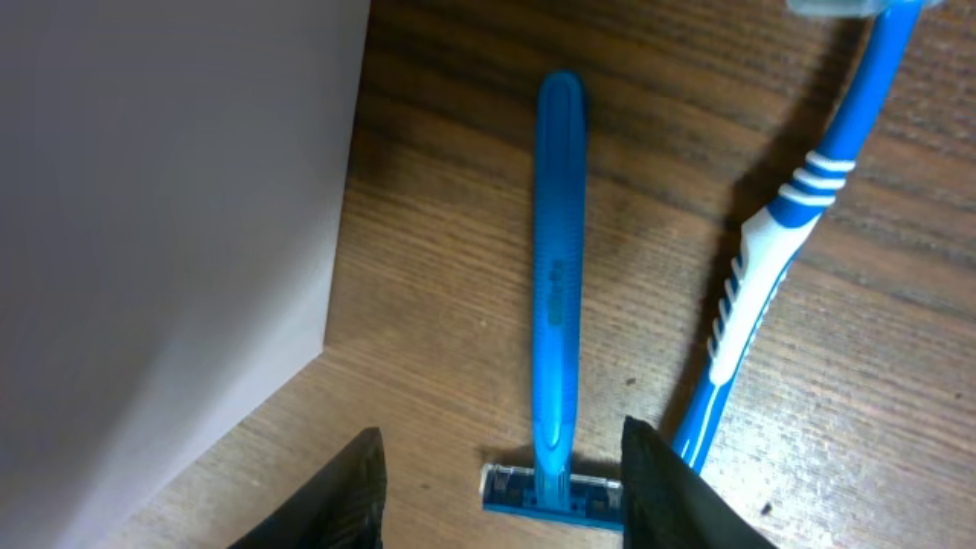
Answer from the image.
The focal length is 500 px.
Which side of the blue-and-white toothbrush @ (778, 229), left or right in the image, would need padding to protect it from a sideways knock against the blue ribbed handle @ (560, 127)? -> Left
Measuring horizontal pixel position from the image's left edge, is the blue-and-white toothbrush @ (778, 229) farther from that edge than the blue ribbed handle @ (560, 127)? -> Yes
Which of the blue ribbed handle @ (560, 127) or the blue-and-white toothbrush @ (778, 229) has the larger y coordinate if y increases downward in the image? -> The blue-and-white toothbrush
